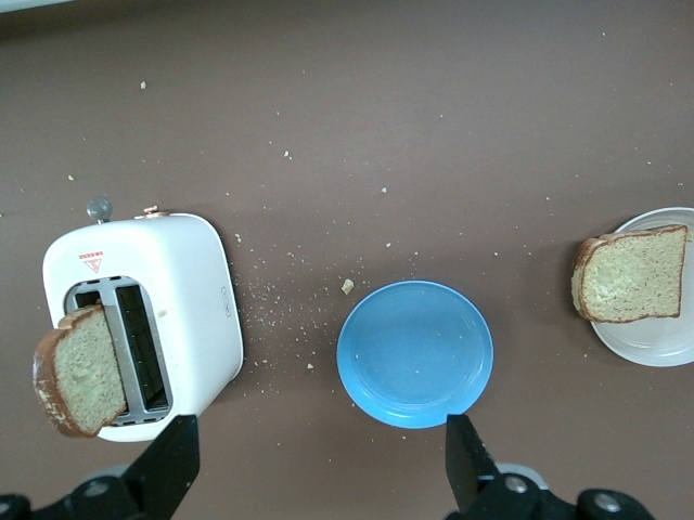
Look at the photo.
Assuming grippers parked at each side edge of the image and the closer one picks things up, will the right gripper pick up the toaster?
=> No.
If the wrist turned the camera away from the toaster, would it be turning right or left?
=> Right.
